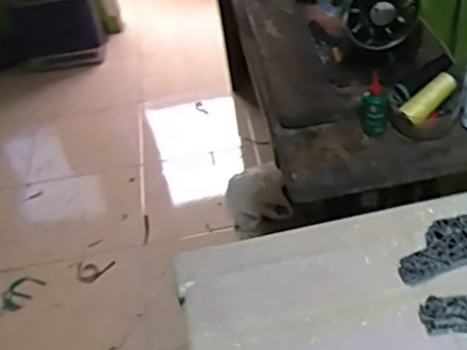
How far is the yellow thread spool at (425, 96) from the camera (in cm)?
108.8
